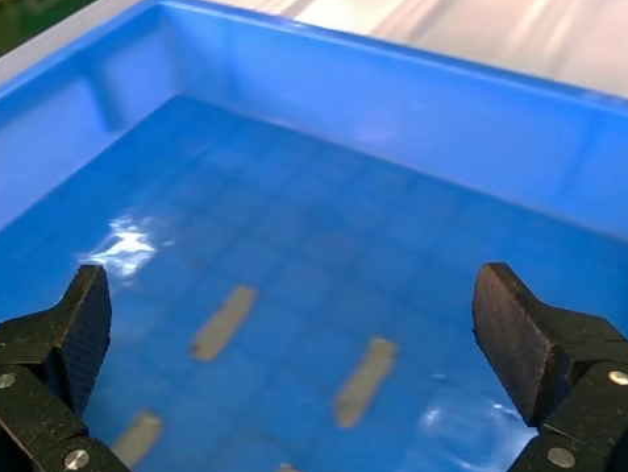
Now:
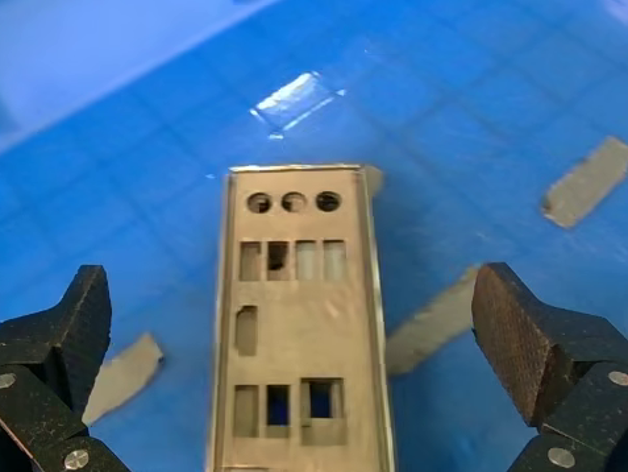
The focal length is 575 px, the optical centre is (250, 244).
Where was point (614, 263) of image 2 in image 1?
[242, 378]
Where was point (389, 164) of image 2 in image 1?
hidden
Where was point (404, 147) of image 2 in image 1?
hidden
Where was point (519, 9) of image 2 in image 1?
[176, 201]
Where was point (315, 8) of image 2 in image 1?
[26, 232]
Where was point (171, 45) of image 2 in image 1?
out of view
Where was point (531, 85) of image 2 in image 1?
[184, 257]
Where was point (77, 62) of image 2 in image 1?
out of view
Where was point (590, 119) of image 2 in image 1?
[225, 273]
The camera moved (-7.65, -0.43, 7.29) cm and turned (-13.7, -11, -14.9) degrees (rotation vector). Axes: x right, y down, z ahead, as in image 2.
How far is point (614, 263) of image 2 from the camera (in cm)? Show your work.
Match in image 1: (242, 378)
Lens distortion: small
Without the rotation = (242, 378) rotated by (13.7, 11, 14.9) degrees = (335, 248)
Shift in x = 335 - 614 = -279 px
Pixels from centre = 335 - 250 = 85 px
Depth = (focal length * move right - pixels from centre * move ahead) / shift = (575 * (-7.65) - 85 * 7.29) / (-279) = (-4398.75 - 619.65) / (-279) = -5018.4 / (-279) = 18.0 cm
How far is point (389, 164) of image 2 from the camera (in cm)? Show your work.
Match in image 1: hidden, so can't triangulate
Depth ~ 20.4 cm
